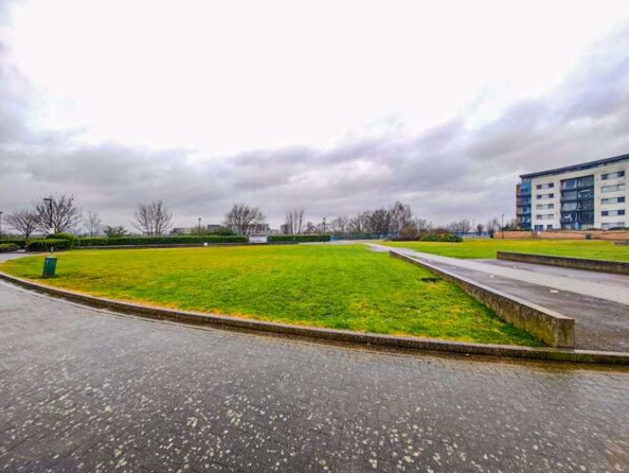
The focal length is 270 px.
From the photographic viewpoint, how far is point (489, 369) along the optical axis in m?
3.58

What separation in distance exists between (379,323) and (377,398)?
2126 mm

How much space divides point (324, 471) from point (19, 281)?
13.4 m

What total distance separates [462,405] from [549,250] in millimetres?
26229

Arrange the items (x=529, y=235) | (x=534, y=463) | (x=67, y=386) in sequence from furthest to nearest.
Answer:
(x=529, y=235)
(x=67, y=386)
(x=534, y=463)

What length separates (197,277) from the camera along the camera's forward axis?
10443mm

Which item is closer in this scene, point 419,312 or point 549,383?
point 549,383

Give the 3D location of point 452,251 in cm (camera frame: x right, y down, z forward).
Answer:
(1204, 139, 2350)

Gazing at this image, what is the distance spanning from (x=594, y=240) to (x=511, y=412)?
5966 centimetres

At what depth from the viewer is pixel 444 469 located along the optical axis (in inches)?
78.8

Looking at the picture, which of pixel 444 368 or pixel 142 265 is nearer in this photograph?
pixel 444 368

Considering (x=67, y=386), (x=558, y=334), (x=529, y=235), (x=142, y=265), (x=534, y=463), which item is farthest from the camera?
(x=529, y=235)

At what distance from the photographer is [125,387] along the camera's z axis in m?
3.15

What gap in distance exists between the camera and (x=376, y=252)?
77.2 feet

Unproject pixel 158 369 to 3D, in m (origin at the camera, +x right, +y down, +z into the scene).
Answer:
(-2.07, 1.77, 3.58)

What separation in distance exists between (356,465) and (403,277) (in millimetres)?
8531

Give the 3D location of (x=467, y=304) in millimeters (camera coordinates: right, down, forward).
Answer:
(3573, 1609, 6292)

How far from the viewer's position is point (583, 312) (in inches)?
222

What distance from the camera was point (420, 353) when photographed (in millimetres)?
4104

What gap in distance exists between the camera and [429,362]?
382 centimetres

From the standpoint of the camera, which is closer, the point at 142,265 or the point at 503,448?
the point at 503,448

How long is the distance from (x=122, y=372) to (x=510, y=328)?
6.13m

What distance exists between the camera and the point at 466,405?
9.11 feet
